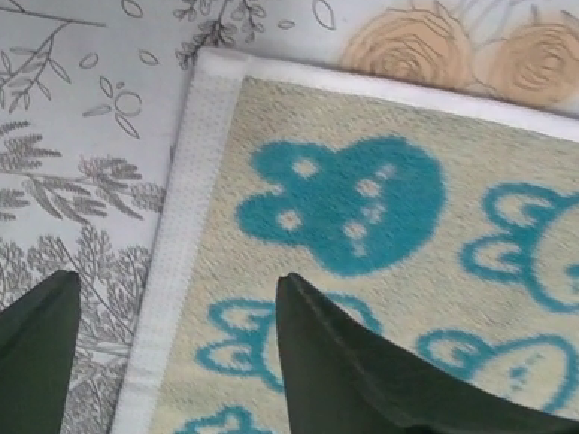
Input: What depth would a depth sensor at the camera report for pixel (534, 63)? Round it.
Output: 21cm
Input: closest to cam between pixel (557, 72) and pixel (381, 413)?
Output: Pixel (381, 413)
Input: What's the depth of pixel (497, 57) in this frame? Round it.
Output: 21cm
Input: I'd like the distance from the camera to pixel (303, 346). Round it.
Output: 11cm
